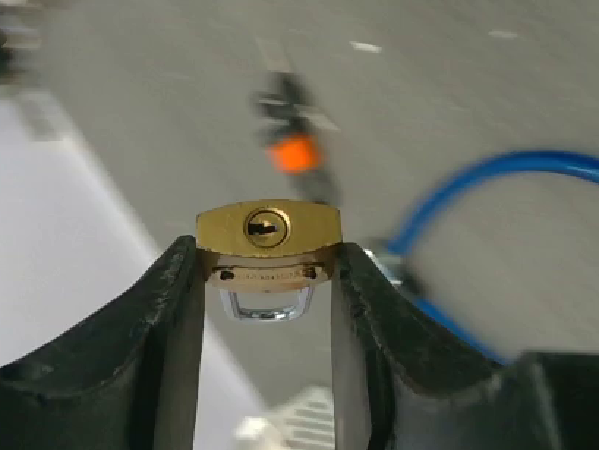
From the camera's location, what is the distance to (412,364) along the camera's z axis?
3.10 inches

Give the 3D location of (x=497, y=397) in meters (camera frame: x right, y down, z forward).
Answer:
(0.013, 0.011, 0.043)

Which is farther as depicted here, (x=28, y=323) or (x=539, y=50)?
(x=28, y=323)

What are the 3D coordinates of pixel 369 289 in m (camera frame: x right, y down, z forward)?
(0.012, 0.011, 0.110)

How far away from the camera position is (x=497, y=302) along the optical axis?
17.51 inches

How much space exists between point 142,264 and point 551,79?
66.3 cm

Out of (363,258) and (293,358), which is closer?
(363,258)

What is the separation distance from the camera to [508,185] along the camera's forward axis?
1.303 ft

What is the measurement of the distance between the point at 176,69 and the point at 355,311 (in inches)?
22.35

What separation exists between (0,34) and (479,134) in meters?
0.306

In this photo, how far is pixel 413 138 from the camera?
439 millimetres

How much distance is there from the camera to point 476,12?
363mm

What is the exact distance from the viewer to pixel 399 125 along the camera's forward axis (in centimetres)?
44.3

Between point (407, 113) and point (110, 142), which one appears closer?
point (407, 113)

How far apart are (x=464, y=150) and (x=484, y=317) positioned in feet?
0.413

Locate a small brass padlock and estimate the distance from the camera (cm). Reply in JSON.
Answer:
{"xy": [268, 229], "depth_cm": 12.9}

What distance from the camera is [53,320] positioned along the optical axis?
812mm

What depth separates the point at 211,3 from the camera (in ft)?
1.787
